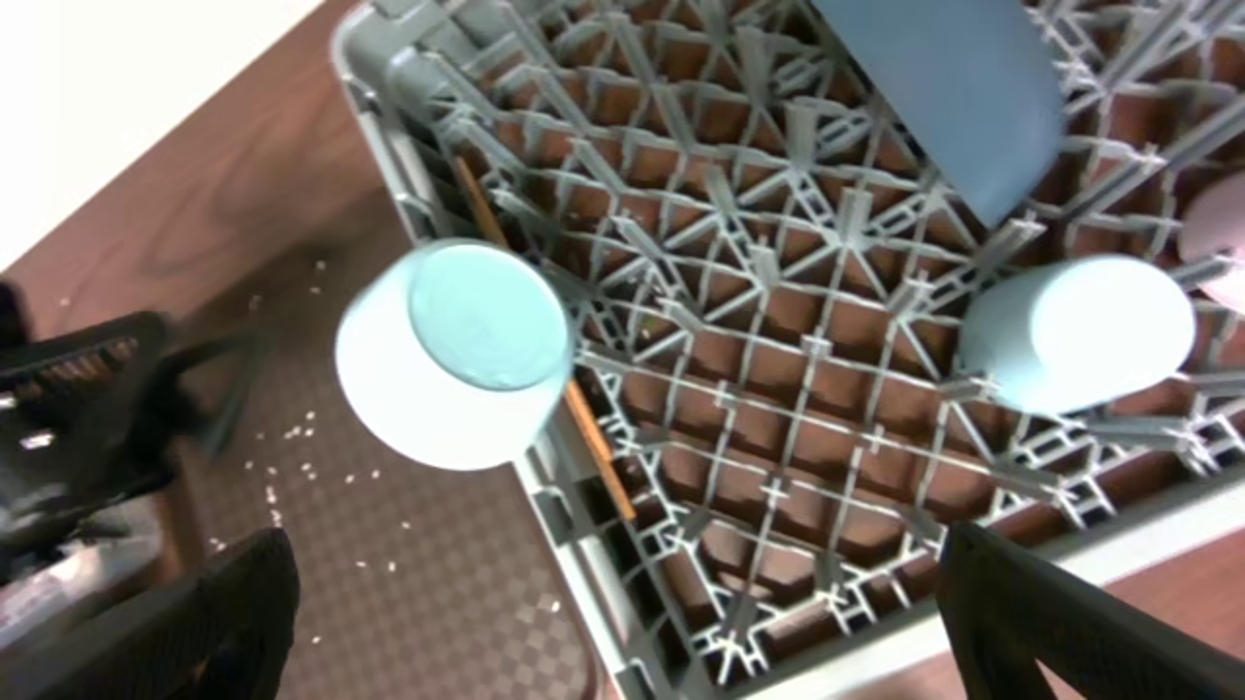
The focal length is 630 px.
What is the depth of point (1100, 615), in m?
0.07
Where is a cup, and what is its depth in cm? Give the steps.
Position in the image: (456, 327)
Edges: (393, 446), (518, 258)
Size in pixels = √((518 - 393)² + (446 - 258)²) = 226 px
Real size ≈ 11.0 cm
Depth = focal length · real size / size in pixels = 630 · 11.0 / 226 = 30.7 cm
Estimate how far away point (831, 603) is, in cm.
36.1
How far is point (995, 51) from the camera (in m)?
0.21
